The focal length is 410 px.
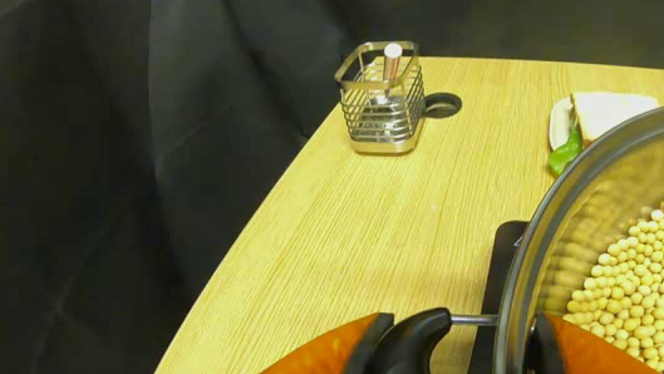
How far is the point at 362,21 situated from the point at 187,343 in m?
0.592

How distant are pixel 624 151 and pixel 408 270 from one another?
0.248m

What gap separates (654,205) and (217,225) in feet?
2.317

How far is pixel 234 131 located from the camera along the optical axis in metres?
0.723

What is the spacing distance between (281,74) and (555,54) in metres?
0.490

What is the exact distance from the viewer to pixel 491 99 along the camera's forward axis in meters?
0.498

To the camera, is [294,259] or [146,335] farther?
[146,335]

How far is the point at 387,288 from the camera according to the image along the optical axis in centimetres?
34.9

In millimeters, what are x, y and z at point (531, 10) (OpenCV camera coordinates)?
(276, -290, 466)

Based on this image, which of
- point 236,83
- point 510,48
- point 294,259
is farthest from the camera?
point 236,83

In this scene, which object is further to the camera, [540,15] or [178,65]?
[178,65]

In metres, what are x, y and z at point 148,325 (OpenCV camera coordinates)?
(-0.361, 0.295, 0.650)

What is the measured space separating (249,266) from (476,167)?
0.920ft

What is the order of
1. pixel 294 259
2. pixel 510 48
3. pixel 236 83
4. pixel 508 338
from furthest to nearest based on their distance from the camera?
pixel 236 83 > pixel 510 48 > pixel 294 259 > pixel 508 338

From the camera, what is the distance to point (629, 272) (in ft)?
0.475

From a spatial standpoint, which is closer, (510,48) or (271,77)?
(510,48)

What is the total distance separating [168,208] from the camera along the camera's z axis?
0.656 meters

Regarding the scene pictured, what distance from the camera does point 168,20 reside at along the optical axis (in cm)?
55.0

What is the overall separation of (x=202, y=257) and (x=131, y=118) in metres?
0.322

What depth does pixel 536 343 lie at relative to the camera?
0.356 feet

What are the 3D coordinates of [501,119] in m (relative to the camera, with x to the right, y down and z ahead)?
(0.214, -0.096, 0.466)

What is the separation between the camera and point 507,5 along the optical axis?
0.478 meters

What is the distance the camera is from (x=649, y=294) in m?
0.129
